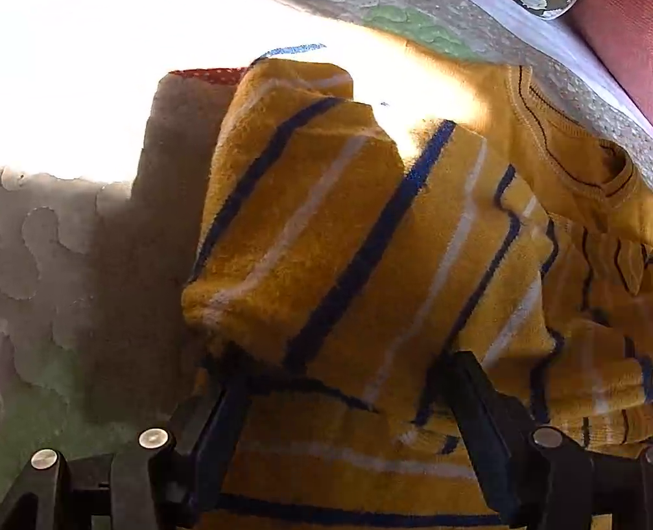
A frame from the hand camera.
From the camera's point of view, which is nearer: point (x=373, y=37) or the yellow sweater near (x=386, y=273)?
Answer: yellow sweater near (x=386, y=273)
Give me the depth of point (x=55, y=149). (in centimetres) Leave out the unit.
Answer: 12.4
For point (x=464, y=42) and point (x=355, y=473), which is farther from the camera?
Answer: point (x=464, y=42)
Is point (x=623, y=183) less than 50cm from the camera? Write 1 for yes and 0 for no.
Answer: 1
